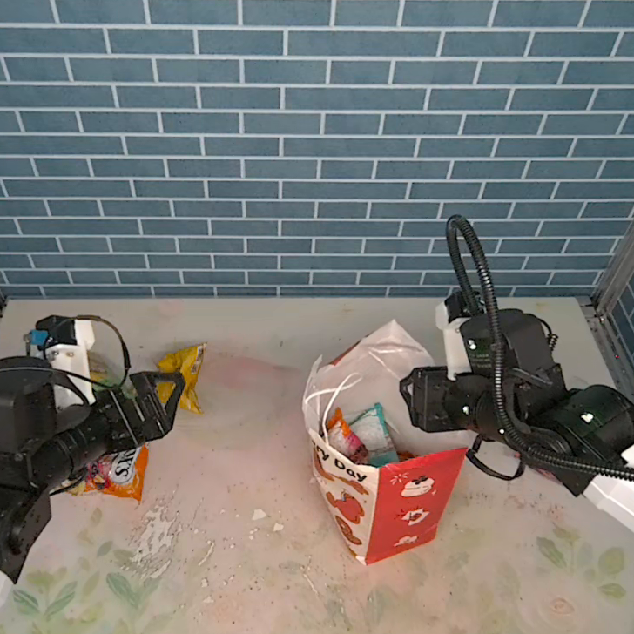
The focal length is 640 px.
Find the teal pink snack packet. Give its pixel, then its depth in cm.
(368, 436), 96.8 cm
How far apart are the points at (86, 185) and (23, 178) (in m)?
0.105
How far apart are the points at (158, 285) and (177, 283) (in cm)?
3.9
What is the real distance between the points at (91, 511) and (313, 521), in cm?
33.3
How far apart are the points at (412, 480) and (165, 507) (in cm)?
39.9
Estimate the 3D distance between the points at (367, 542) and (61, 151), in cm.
77.3
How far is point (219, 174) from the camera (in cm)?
107.4
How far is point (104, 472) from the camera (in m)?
0.960
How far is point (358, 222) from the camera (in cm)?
114.3
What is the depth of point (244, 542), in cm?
93.4
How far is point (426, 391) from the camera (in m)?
0.669
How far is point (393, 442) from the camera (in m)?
0.969
